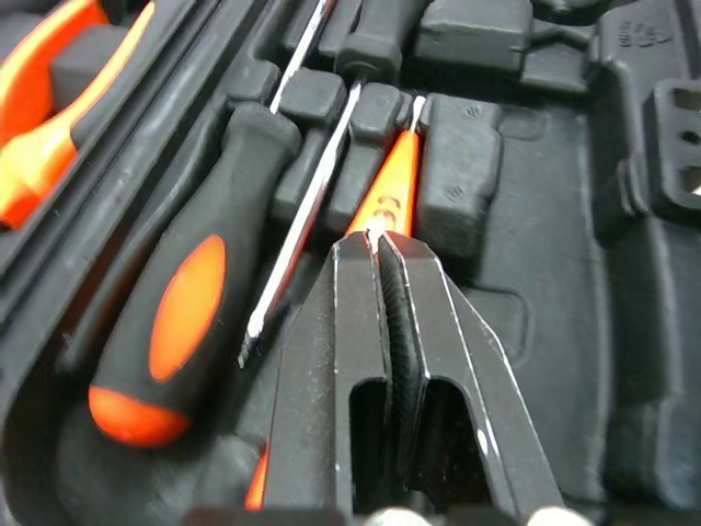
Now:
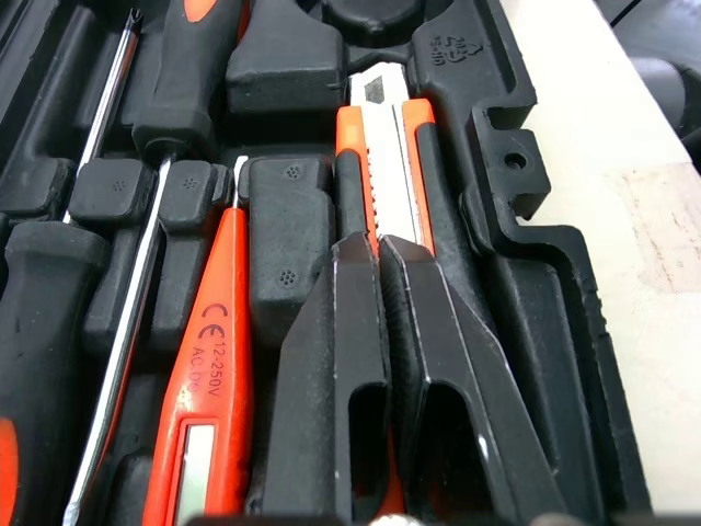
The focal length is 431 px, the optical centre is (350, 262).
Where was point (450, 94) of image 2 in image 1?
[630, 74]
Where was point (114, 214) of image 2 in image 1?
[314, 113]
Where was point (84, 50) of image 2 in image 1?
out of view
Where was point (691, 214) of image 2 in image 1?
out of view
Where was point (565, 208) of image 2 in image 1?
out of view
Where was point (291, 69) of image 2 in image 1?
[482, 27]
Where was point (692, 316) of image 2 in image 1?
out of view
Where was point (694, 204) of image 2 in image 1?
out of view
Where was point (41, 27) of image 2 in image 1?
out of view
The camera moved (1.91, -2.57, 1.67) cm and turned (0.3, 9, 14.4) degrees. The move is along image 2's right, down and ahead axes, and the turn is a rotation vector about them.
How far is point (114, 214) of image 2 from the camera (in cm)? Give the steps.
In image 1: (314, 113)
Lens distortion: small
With the camera's turn undone = (314, 113) rotated by (-0.3, -9, -14.4) degrees = (208, 133)
Disparity in x = 208 - 114 = 94 px
Pixels from centre = 208 - 350 = -142 px
Depth = (focal length * move right - pixels from centre * move ahead) / disparity = (431 * 1.91 - (-142) * 1.67) / 94 = (823.21 - (-237.14)) / 94 = 1060.35 / 94 = 11.3 cm
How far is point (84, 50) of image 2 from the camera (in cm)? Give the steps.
In image 1: out of view, so can't triangulate
Depth ≈ 14.6 cm
